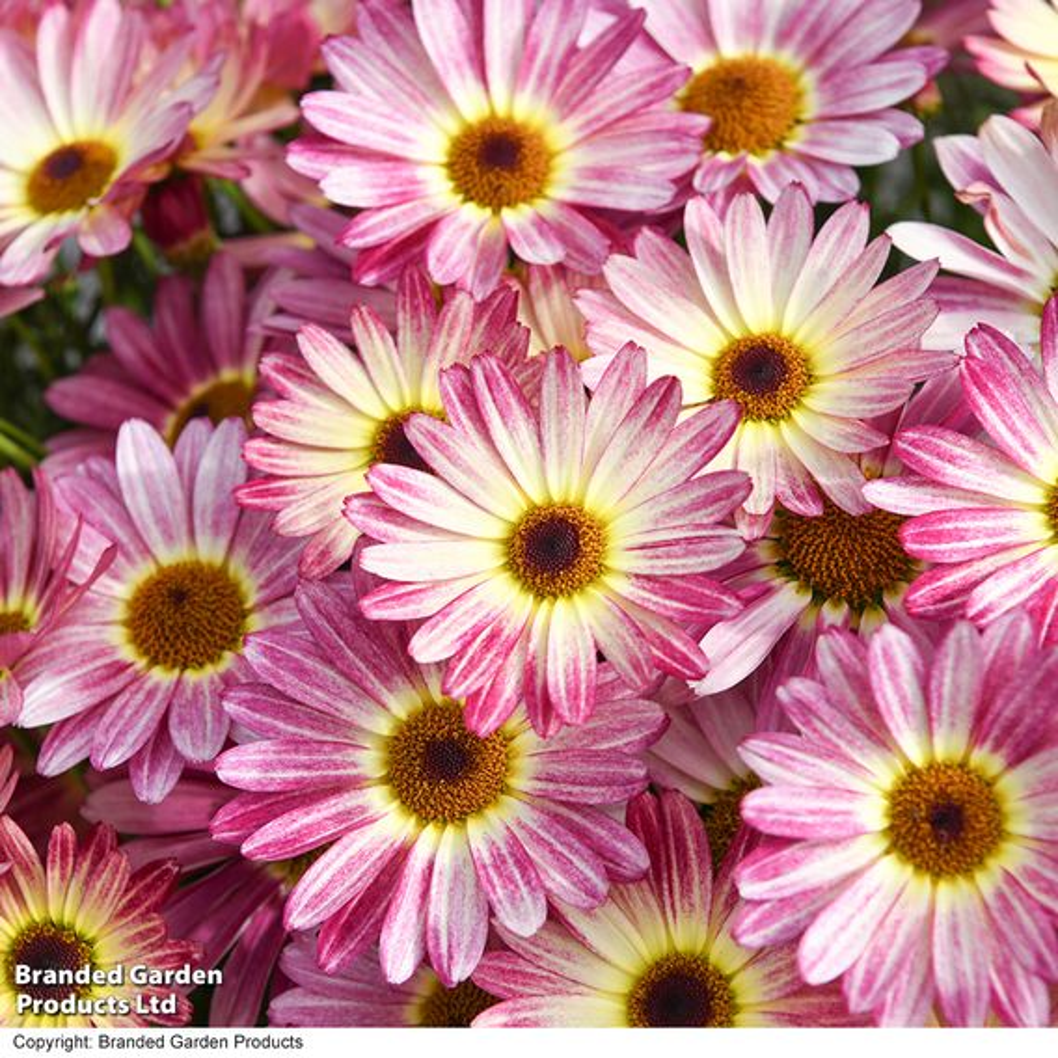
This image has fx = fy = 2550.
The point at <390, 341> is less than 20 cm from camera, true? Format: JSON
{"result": false}
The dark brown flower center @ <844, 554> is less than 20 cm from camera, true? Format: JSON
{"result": false}
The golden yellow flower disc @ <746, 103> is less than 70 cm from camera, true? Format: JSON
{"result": true}
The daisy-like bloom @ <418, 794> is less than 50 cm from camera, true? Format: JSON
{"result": true}
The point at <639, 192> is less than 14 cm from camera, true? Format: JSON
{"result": false}
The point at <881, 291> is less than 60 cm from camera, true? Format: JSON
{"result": true}
